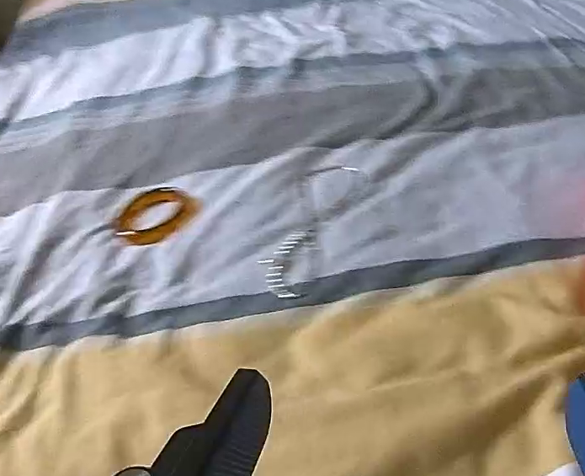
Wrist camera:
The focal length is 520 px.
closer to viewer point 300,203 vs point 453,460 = point 453,460
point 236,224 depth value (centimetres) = 46.3
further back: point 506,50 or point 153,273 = point 506,50
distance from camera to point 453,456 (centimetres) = 26.4
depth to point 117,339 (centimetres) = 38.5
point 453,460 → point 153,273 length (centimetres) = 28.5
